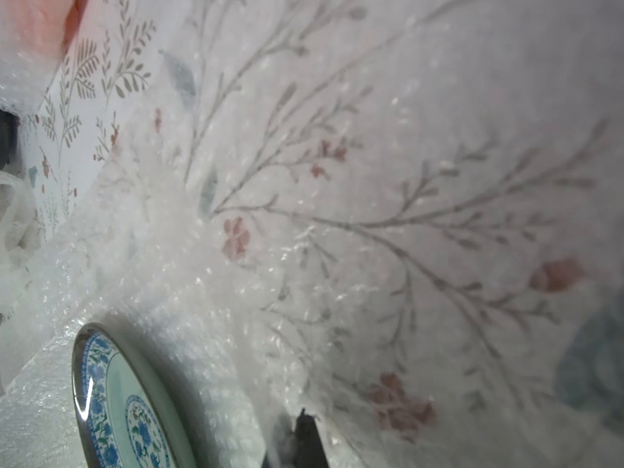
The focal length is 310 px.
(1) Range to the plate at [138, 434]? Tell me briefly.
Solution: 18.1 centimeters, roughly.
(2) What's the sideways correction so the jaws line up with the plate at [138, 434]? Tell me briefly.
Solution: Should be 9.2 centimeters left.
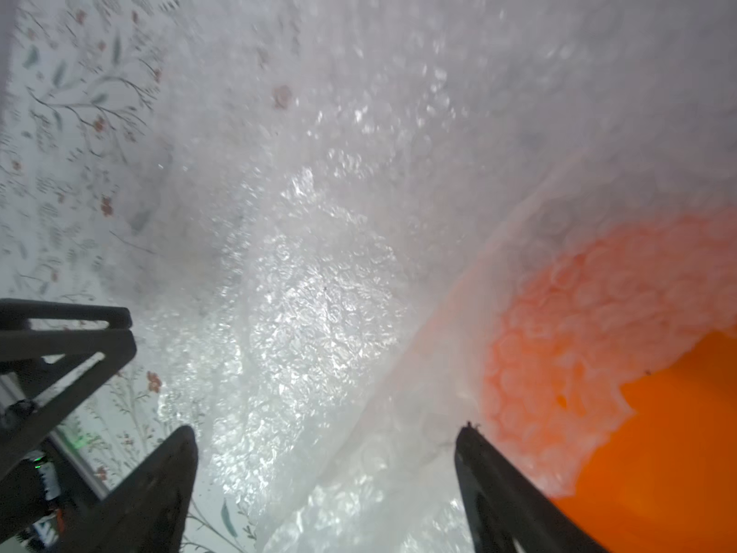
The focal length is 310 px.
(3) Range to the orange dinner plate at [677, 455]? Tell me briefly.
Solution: 13.9 centimeters, roughly.
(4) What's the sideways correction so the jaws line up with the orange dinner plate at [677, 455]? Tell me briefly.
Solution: Should be 15.8 centimeters right.
